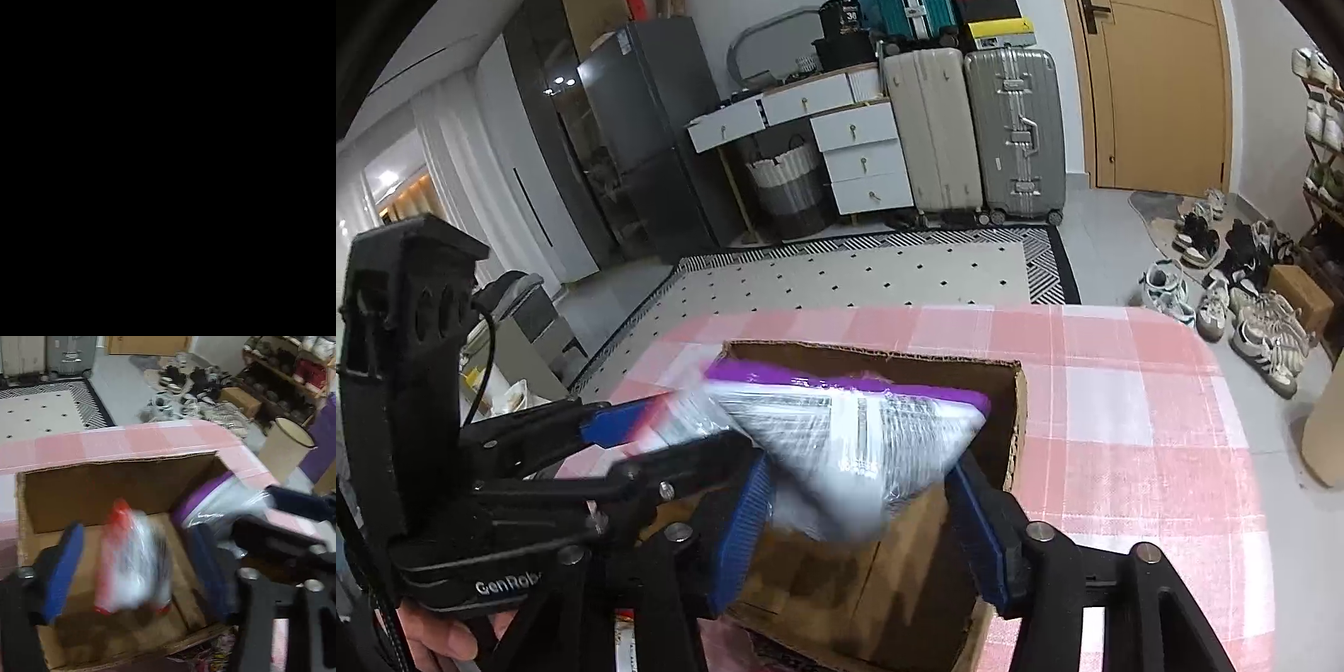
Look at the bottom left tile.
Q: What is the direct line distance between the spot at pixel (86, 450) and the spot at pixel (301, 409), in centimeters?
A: I get 211.3 cm.
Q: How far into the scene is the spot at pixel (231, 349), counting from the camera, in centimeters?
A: It's 245.6 cm away.
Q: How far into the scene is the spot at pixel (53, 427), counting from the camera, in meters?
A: That's 1.399 m.
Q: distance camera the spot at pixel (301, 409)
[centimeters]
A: 180.3 cm from the camera.
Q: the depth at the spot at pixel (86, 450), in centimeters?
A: Depth: 40.5 cm.
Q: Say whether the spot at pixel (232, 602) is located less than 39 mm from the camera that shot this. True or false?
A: false
